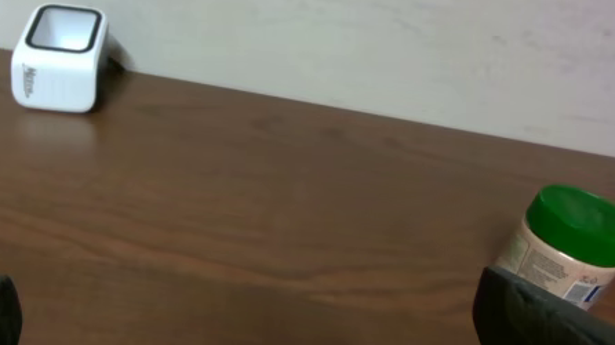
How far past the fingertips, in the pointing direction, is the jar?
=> 7.0 inches
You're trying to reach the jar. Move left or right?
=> right
